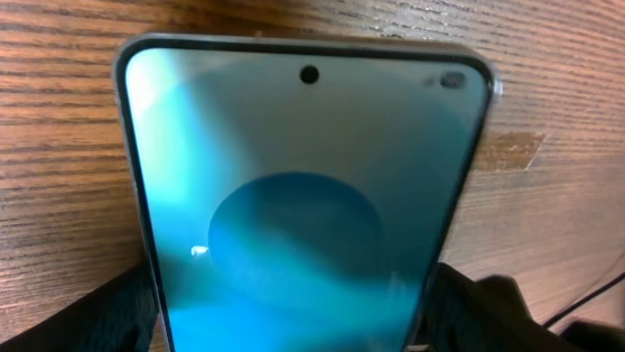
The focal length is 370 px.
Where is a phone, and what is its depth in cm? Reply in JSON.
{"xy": [302, 138], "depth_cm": 6.6}
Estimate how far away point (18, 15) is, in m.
0.06
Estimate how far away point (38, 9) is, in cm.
6.2
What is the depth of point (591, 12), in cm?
12.7
